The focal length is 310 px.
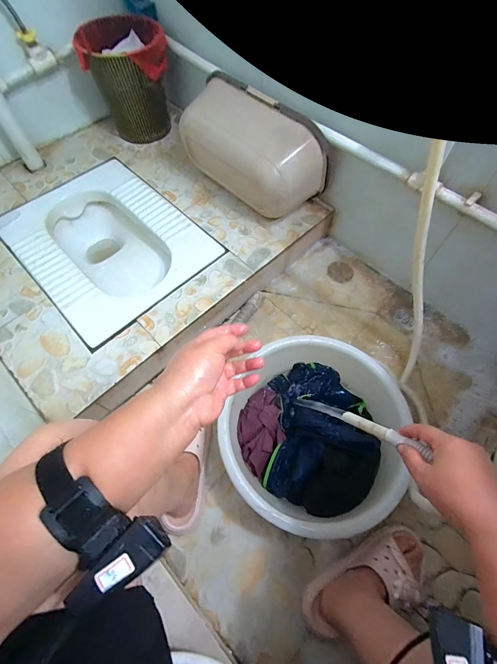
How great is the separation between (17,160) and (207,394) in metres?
1.159

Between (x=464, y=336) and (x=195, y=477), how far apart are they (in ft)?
2.468

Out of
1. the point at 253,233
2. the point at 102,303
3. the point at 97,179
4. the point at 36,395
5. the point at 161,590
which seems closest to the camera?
the point at 161,590

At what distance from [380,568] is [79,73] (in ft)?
4.873

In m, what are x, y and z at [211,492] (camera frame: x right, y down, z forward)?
(-0.079, 0.337, 0.660)

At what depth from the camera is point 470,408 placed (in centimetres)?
74.0

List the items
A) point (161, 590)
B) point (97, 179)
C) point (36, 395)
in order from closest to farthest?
1. point (161, 590)
2. point (36, 395)
3. point (97, 179)

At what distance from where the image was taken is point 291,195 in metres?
0.799

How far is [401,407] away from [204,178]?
836mm

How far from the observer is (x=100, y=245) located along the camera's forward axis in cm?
107.4

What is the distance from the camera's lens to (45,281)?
79.3 centimetres

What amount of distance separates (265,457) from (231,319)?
385 millimetres

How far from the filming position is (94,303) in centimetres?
78.9

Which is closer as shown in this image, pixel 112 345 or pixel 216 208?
pixel 112 345

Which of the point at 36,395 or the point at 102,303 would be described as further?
the point at 102,303

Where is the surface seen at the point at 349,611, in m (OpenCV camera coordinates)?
(0.167, 0.464, 0.523)

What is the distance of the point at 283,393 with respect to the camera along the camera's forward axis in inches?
27.18

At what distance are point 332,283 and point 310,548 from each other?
2.171 feet

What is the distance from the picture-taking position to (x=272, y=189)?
0.761 m

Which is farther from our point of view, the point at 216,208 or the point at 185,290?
the point at 216,208

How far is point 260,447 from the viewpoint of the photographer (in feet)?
2.023

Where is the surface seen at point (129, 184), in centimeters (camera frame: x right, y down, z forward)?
(-36.1, -44.6, 95.3)

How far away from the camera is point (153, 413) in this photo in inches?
9.99
